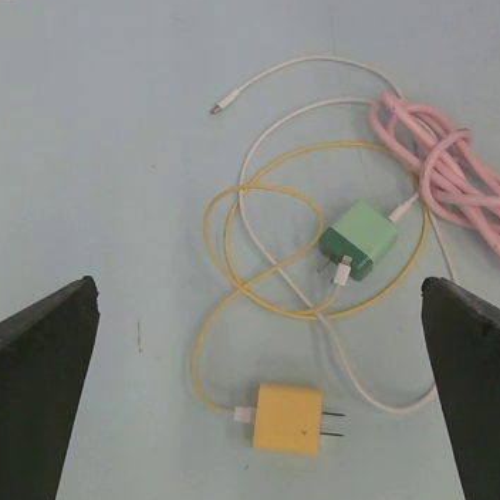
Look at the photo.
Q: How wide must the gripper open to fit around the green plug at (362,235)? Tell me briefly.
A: About 40 millimeters, judging by the image.
